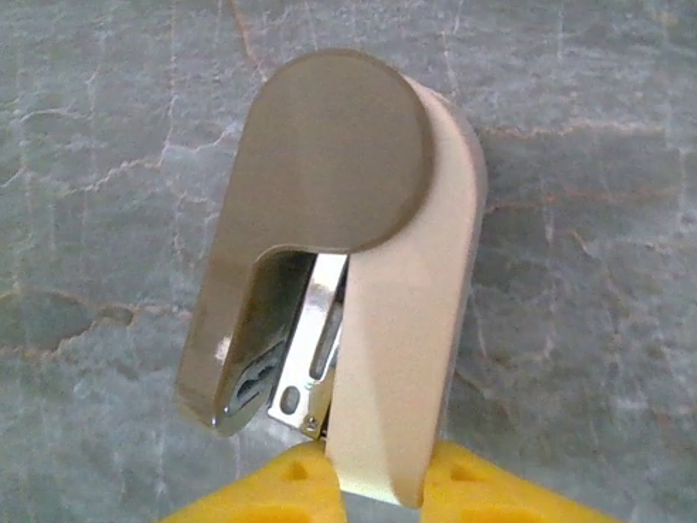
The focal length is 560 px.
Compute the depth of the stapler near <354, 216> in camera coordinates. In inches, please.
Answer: 2.8 inches
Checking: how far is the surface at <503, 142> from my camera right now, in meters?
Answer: 0.105 meters
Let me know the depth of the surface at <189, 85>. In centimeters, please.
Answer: 12.7 centimeters
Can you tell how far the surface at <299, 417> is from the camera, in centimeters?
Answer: 8.7 centimeters
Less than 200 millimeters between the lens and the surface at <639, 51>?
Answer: yes
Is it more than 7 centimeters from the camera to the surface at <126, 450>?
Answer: yes
